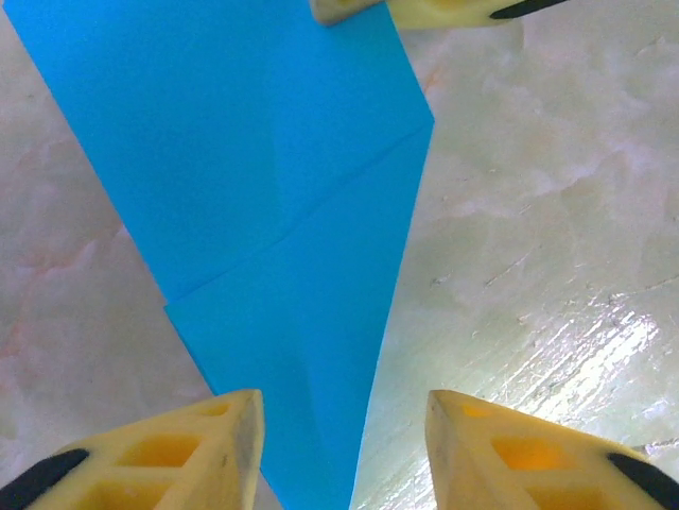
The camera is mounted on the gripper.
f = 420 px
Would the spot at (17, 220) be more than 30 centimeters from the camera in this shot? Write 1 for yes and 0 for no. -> 0
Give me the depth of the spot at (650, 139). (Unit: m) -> 0.132 meters
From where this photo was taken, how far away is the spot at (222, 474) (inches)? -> 2.8 inches
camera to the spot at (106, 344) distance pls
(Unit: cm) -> 14.2 centimeters
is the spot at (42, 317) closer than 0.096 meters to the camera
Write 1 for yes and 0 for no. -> 0
